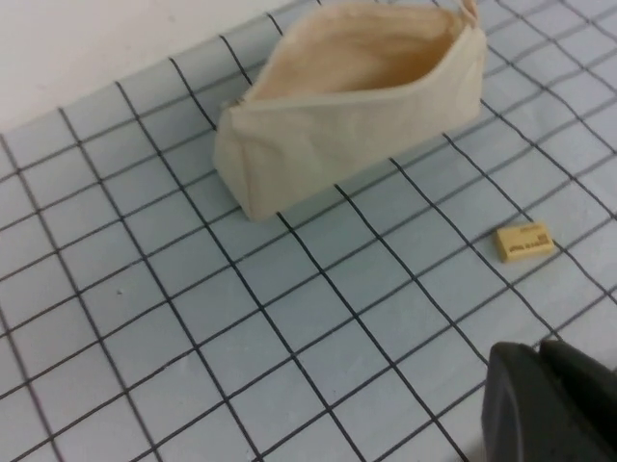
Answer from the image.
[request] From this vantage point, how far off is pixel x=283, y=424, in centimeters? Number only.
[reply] 33.8
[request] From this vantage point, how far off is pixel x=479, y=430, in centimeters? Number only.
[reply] 34.3
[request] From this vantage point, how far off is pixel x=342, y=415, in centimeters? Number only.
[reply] 34.4
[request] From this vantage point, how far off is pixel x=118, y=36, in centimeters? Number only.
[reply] 44.3
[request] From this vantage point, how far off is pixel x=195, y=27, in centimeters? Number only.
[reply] 48.0
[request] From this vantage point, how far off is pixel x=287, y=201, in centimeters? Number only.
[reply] 40.1
